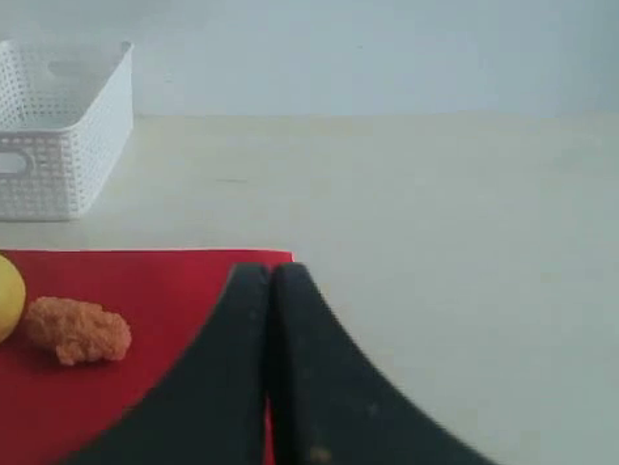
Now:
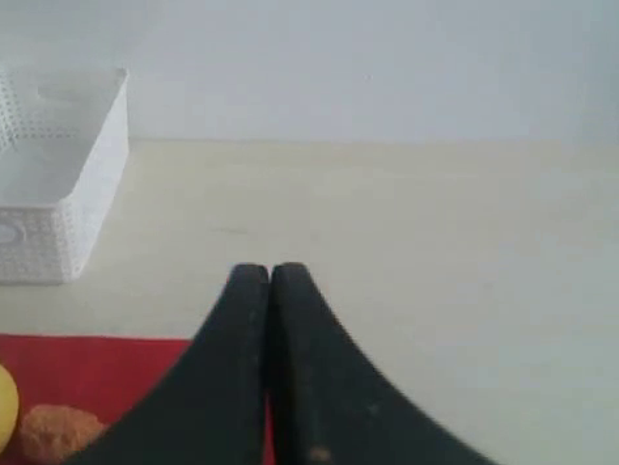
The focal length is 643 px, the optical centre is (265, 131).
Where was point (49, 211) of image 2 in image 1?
[57, 136]
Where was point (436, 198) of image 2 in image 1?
[426, 152]
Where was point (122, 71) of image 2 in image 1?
[126, 44]
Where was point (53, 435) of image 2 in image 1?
[58, 317]
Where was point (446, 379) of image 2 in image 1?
[439, 282]
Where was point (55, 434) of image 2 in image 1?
[60, 315]
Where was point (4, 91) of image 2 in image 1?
[15, 66]
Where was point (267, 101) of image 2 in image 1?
[263, 73]
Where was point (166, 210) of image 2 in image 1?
[168, 165]
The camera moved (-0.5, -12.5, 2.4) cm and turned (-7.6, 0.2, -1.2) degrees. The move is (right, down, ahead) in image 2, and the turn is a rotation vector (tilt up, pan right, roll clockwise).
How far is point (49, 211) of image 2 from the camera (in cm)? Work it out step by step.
Match in image 1: (57, 136)
Lens distortion: small
Corrected for the turn = (57, 136) rotated by (7.6, -0.2, 1.2) degrees = (54, 46)
Disparity in y = 46 - 211 = -165 px
Pixels from centre = 46 - 131 = -85 px
Depth = (focal length * move down - pixels from centre * move ahead) / disparity = (643 * (-12.5) - (-85) * 2.4) / (-165) = (-8037.5 - (-204)) / (-165) = -7833.5 / (-165) = 47.5 cm
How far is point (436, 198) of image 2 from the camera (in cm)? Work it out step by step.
Match in image 1: (426, 152)
Lens distortion: small
Corrected for the turn = (426, 152) rotated by (7.6, -0.2, 1.2) degrees = (425, 70)
Disparity in y = 70 - 198 = -128 px
Pixels from centre = 70 - 131 = -61 px
Depth = (focal length * move down - pixels from centre * move ahead) / disparity = (643 * (-12.5) - (-61) * 2.4) / (-128) = (-8037.5 - (-146.4)) / (-128) = -7891.1 / (-128) = 61.6 cm
